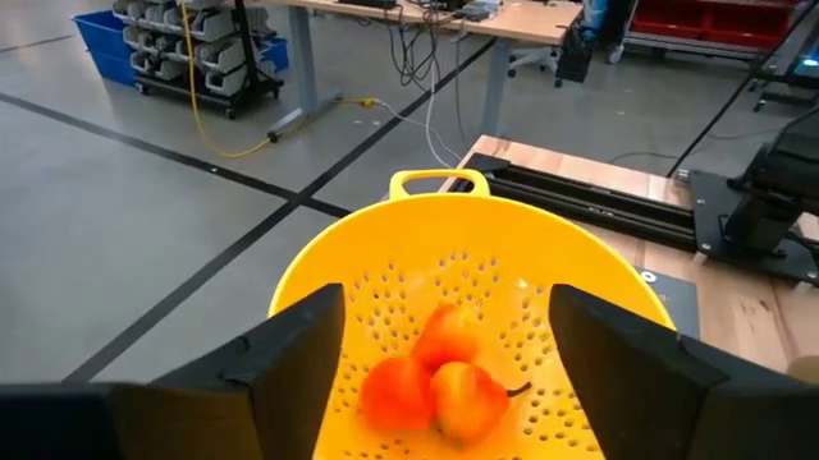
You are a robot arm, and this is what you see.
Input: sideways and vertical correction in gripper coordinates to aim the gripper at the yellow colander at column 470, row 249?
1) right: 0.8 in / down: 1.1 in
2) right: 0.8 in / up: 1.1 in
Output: 1
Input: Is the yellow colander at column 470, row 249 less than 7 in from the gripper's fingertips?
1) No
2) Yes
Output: 2
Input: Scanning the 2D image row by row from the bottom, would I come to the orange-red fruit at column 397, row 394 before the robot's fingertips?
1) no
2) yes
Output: 2
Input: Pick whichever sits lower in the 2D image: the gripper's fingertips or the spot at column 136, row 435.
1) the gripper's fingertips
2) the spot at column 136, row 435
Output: 2
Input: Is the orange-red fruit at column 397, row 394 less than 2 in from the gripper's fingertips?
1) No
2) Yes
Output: 1
